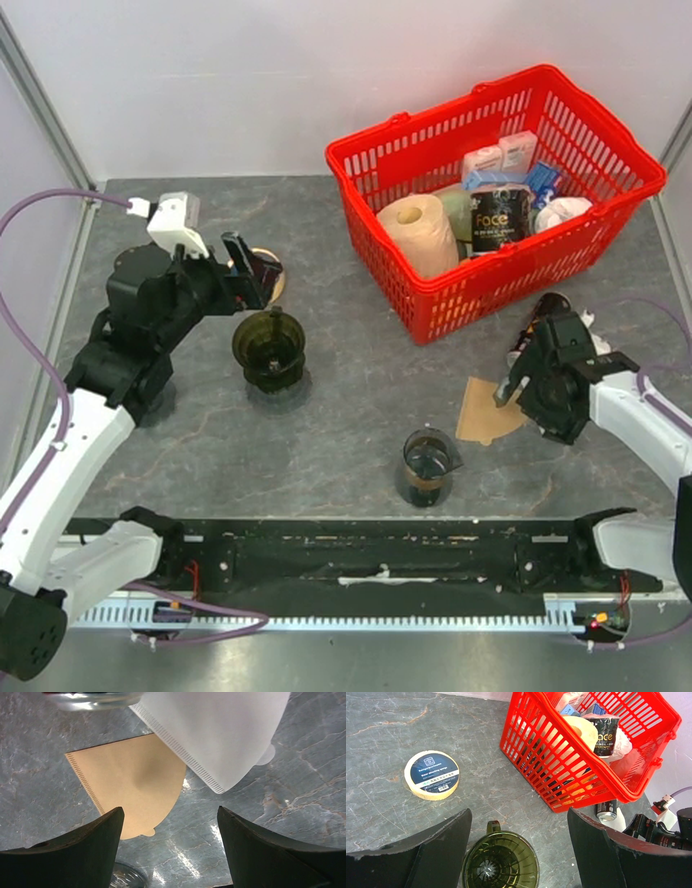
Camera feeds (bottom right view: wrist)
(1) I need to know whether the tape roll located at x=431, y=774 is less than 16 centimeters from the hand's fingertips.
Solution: no
